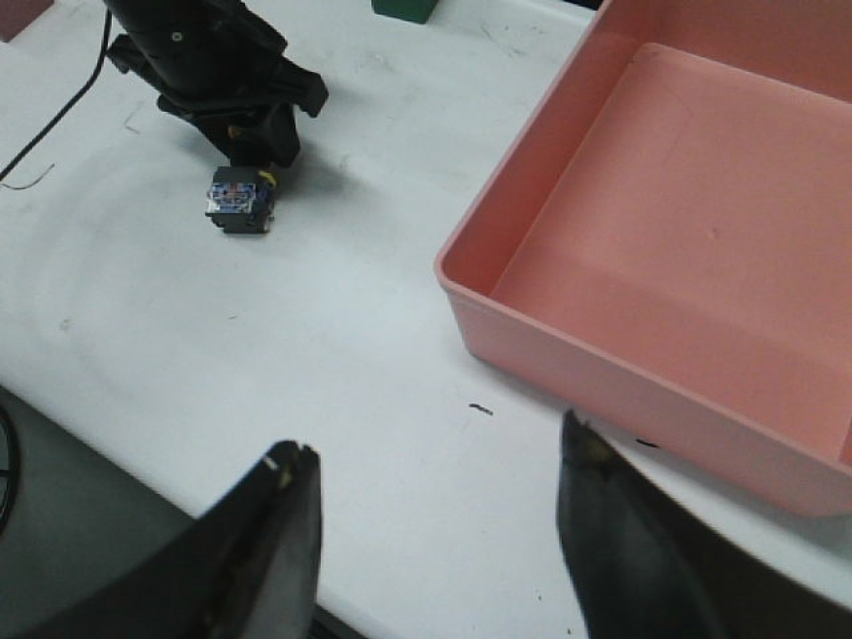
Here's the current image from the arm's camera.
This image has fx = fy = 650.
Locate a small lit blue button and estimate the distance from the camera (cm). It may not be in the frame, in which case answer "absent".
absent
